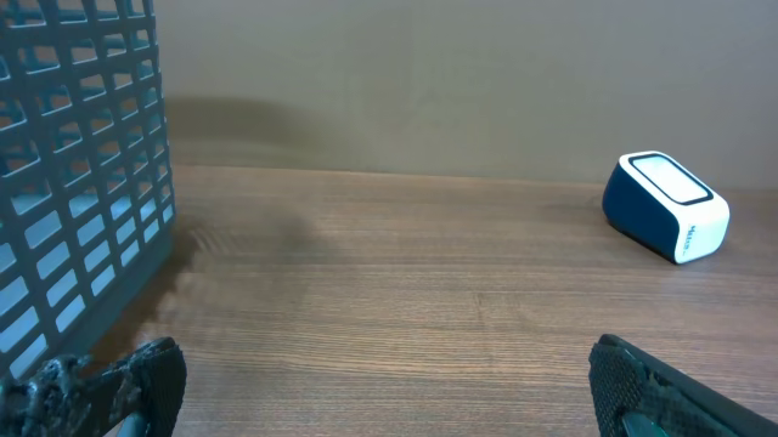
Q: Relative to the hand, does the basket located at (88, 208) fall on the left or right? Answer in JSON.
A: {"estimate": "left"}
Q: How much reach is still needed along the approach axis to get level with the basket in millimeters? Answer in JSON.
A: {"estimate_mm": 172}
